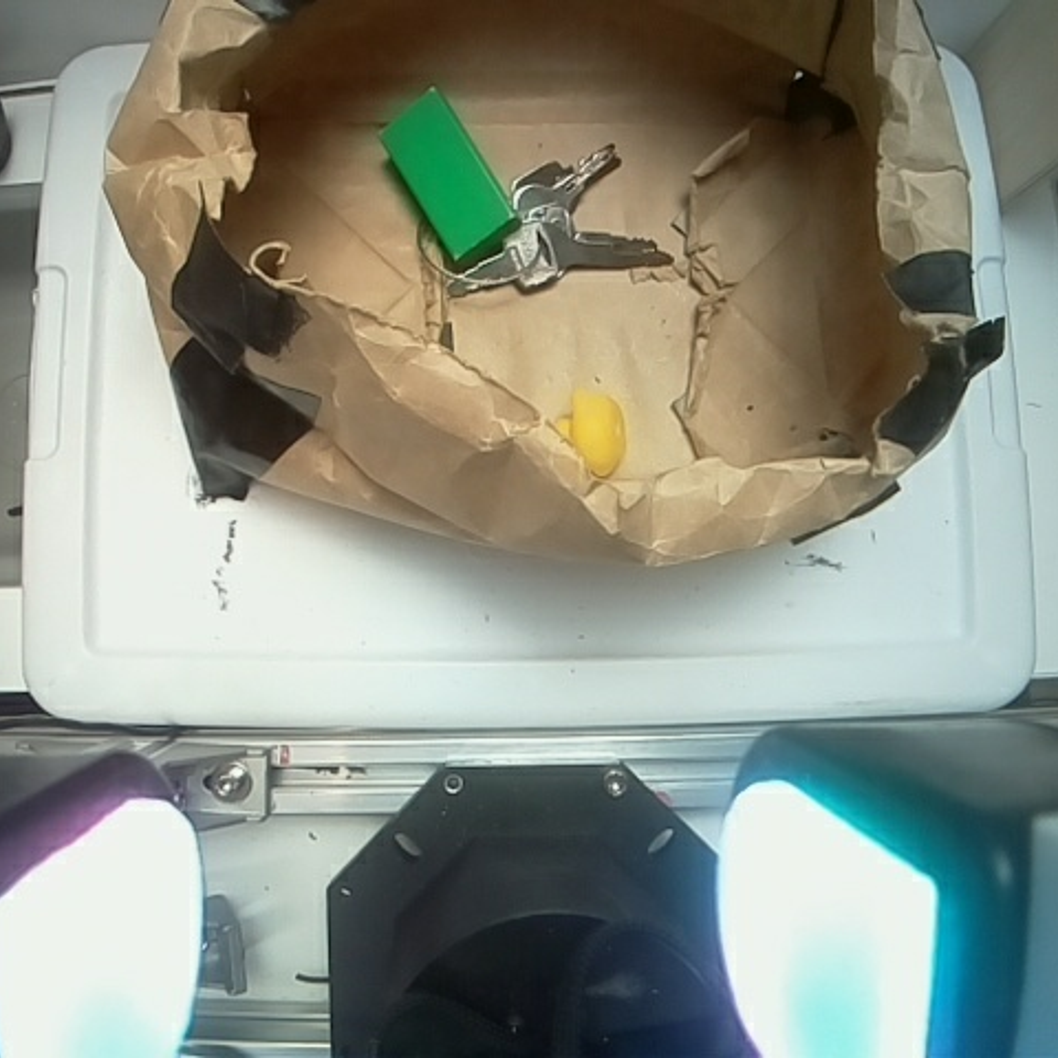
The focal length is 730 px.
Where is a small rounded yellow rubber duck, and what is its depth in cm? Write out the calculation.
Location: (591, 428)
Edges: (573, 398), (621, 459)
Span in pixels = sqrt((621 - 573)**2 + (459 - 398)**2) = 78 px
Actual span ~ 3.0 cm
Depth = focal length * actual span / span in pixels = 730 * 3.0 / 78 = 28.1 cm
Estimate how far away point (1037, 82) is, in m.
0.252
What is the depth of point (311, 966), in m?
0.285
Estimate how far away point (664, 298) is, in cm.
29.8
